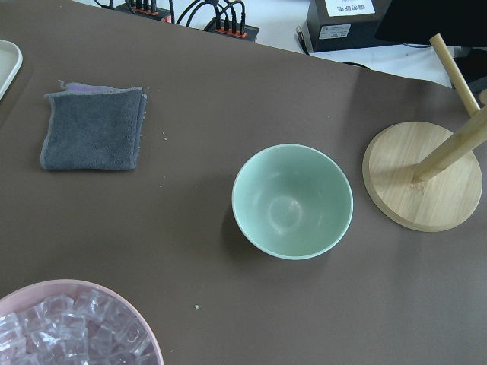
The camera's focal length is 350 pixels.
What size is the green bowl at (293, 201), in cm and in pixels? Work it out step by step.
True span ~ 13.3 cm
Edges: (232, 201), (352, 201)
Span in pixels = 352 - 232 = 120 px
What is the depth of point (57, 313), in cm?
34.2
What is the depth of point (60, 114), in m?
0.486
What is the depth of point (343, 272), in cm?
41.9
